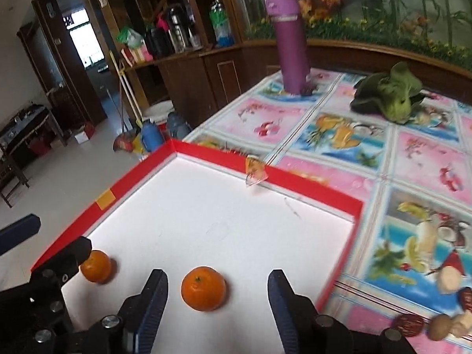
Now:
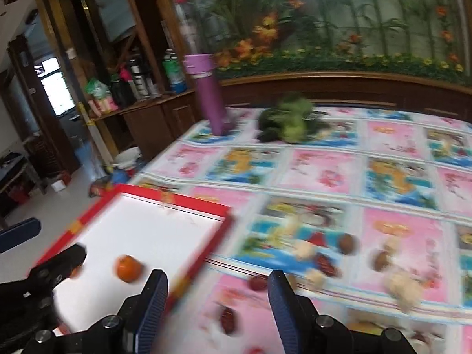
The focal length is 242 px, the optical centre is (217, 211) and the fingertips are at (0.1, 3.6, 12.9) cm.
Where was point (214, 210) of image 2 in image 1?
[337, 201]
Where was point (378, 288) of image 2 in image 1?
out of view
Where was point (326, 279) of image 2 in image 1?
out of view
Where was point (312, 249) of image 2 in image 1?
[458, 278]
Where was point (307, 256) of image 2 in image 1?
[454, 287]
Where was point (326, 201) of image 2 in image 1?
[454, 211]
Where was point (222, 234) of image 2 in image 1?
[351, 242]
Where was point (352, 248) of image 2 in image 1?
out of view
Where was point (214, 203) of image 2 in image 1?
[332, 190]
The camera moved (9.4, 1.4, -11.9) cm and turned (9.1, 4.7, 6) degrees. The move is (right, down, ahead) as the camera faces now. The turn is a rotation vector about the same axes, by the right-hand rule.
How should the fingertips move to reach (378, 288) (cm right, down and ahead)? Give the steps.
Same point in image 1: out of view, so can't triangulate
Depth by eye: about 19.4 cm
Right of the camera: about 16.1 cm
Down from the camera: about 7.6 cm
From the fingertips = (right, down, depth) - fingertips = (16.1, 7.6, 19.4) - (0.1, 3.6, 12.9) = (16.0, 4.0, 6.5) cm
If I closed now, would that point be between the fingertips? no
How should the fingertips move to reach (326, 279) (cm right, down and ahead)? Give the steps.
Same point in image 1: out of view, so can't triangulate
Depth by eye: about 22.4 cm
Right of the camera: about 11.2 cm
Down from the camera: about 6.9 cm
From the fingertips = (right, down, depth) - fingertips = (11.2, 6.9, 22.4) - (0.1, 3.6, 12.9) = (11.1, 3.3, 9.5) cm
If I closed now, would that point be between the fingertips? no
